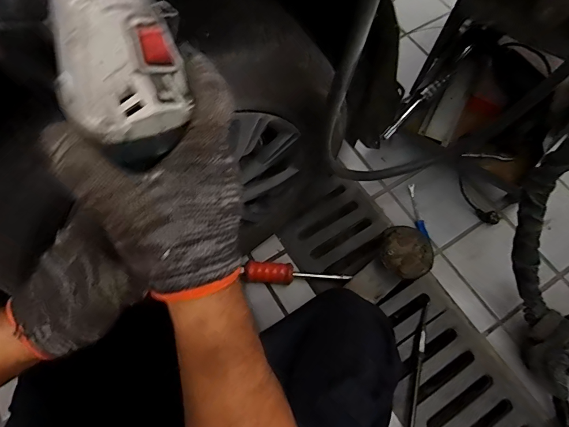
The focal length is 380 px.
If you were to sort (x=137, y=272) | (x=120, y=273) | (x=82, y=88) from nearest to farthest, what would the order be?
(x=82, y=88) < (x=137, y=272) < (x=120, y=273)

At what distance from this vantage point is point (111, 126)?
0.205 metres

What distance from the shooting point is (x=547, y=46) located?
749 mm

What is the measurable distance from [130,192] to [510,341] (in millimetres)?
920

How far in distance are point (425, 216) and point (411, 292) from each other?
20.1 cm

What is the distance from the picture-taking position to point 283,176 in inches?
28.90

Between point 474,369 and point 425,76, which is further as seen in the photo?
point 425,76

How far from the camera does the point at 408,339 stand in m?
0.868

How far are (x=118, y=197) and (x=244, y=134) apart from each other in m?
0.350

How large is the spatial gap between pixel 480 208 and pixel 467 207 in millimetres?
50

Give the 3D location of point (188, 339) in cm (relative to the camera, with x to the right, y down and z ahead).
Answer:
(-6.5, 8.5, 25.3)

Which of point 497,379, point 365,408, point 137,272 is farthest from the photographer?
point 497,379

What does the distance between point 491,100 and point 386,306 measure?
576 mm

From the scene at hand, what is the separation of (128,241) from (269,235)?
0.702 meters

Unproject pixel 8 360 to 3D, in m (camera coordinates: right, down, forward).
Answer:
(-0.196, 0.105, 0.268)

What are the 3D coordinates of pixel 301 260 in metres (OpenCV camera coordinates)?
(0.043, 0.119, 0.953)

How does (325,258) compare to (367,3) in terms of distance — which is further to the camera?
(325,258)

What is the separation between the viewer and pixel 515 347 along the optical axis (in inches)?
32.95

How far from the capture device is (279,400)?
295 mm

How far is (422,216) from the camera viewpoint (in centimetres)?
97.3

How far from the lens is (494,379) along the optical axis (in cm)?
83.4

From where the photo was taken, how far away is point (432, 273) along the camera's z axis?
37.66 inches

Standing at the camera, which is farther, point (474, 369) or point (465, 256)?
point (465, 256)
